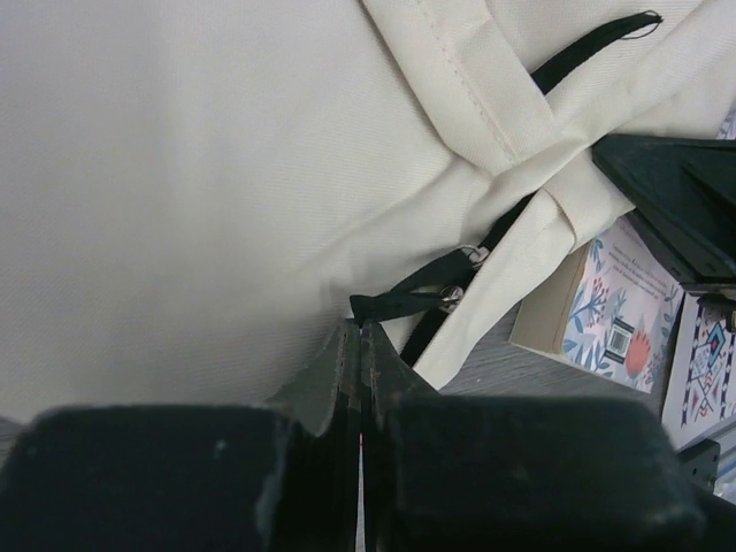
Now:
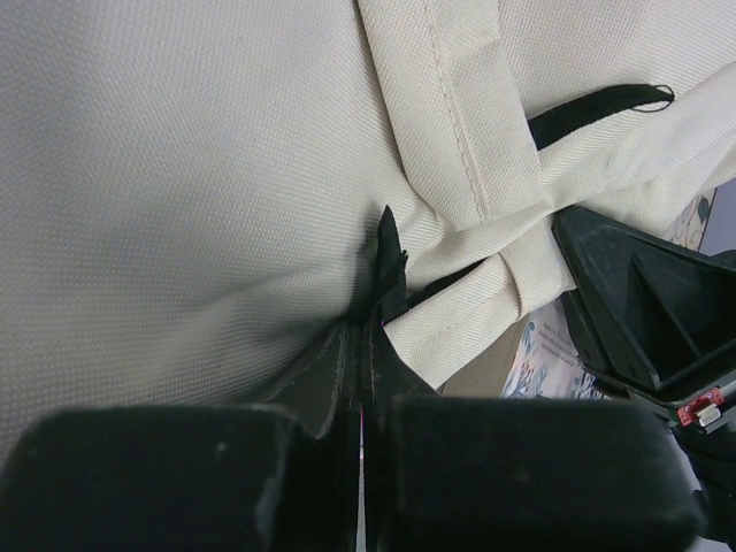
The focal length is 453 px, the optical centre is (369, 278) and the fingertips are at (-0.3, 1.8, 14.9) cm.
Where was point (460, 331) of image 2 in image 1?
[524, 261]
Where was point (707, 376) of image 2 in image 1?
out of view
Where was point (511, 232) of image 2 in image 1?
[548, 169]
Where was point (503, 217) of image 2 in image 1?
[532, 157]
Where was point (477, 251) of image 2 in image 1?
[521, 189]
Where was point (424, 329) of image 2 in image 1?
[493, 258]
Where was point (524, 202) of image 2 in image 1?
[547, 141]
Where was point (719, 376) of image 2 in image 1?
out of view
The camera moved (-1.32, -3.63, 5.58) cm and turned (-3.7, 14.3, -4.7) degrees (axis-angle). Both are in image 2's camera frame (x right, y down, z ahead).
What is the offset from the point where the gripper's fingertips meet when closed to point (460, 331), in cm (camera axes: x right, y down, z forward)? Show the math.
In image 1: (524, 261)
Lens distortion: small
With the camera's turn undone = (524, 261) rotated by (3.7, -14.3, 4.7) degrees = (408, 241)
Parallax in y = 241 - 331 = -90 px
Pixels from centre = 241 - 278 = -37 px
Depth = (focal length * move down - pixels from centre * move ahead) / parallax = (453 * (-3.63) - (-37) * 5.58) / (-90) = (-1644.39 - (-206.46)) / (-90) = -1437.93 / (-90) = 16.0 cm
Right of the camera = (x - centre x) * depth / focal length = (460 - 369) * 16.0 / 453 = 3.2 cm
Down from the camera = (y - centre y) * depth / focal length = (331 - 278) * 16.0 / 453 = 1.9 cm
From the fingertips = (right, down, depth) - fingertips = (3.2, 1.9, 16.0) - (-0.3, 1.8, 14.9) = (3.5, 0.1, 1.1) cm
Between the fingers? maybe
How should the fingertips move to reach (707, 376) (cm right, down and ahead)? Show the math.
In image 1: out of view, so can't triangulate
Estimated depth ≈ 17.5 cm
Right of the camera ≈ 13.3 cm
Down from the camera ≈ 3.8 cm
From the fingertips = (right, down, depth) - fingertips = (13.3, 3.8, 17.5) - (-0.3, 1.8, 14.9) = (13.6, 2.0, 2.6) cm
Between the fingers? no
